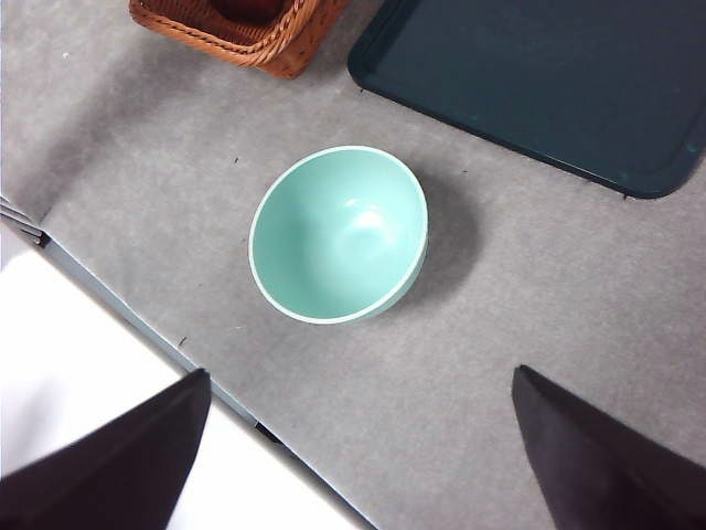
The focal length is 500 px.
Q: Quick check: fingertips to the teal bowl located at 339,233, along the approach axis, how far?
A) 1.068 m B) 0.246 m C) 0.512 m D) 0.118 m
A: B)
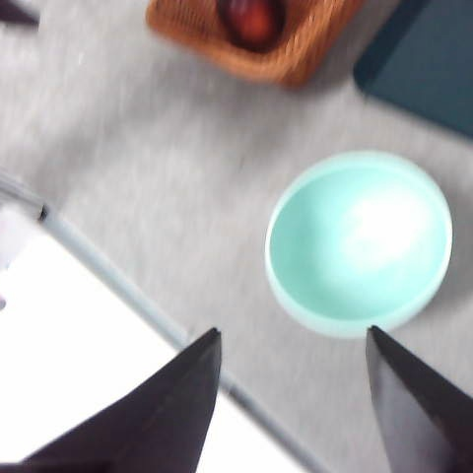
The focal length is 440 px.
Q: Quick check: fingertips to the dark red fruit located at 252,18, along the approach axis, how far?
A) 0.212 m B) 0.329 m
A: B)
